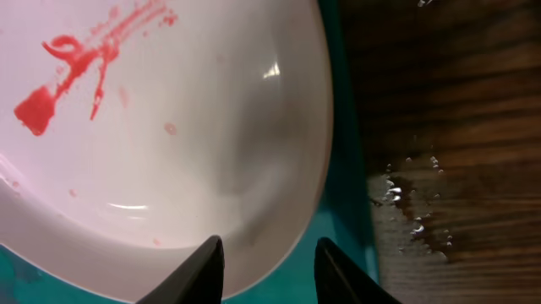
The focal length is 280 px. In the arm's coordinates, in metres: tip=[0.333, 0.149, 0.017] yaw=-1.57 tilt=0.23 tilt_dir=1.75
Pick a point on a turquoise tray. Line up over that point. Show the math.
Turquoise tray: pixel (341, 223)
Where the gripper would land: (278, 216)
Error right in the image: about 0.025 m
Error up in the image: about -0.002 m
Image right, in the arm's axes = (cos(yaw), sin(yaw)) = (cos(-1.57), sin(-1.57)) = (0.001, -1.000)
Image up, in the arm's axes = (-sin(yaw), cos(yaw)) = (1.000, 0.001)
Move = error right * image right + error up * image up = 0.025 * (0.001, -1.000) + (-0.002) * (1.000, 0.001) = (-0.002, -0.025) m
New position = tip + move = (0.333, 0.149) + (-0.002, -0.025) = (0.331, 0.124) m
Distance to move = sqrt((-0.002)^2 + (-0.025)^2) = 0.025 m
Lined up before the move (within 0.02 m)? 0.025 >= 0.02, so no
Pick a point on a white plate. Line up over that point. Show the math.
White plate: pixel (192, 163)
Where the gripper would land: (278, 216)
Error right in the image: about -0.038 m
Error up in the image: about 0.017 m
Image right, in the arm's axes = (cos(yaw), sin(yaw)) = (cos(-1.57), sin(-1.57)) = (0.001, -1.000)
Image up, in the arm's axes = (-sin(yaw), cos(yaw)) = (1.000, 0.001)
Move = error right * image right + error up * image up = -0.038 * (0.001, -1.000) + 0.017 * (1.000, 0.001) = (0.017, 0.038) m
New position = tip + move = (0.333, 0.149) + (0.017, 0.038) = (0.350, 0.187) m
Distance to move = sqrt(0.017^2 + 0.038^2) = 0.042 m
Lined up before the move (within 0.02 m)? 0.042 >= 0.02, so no
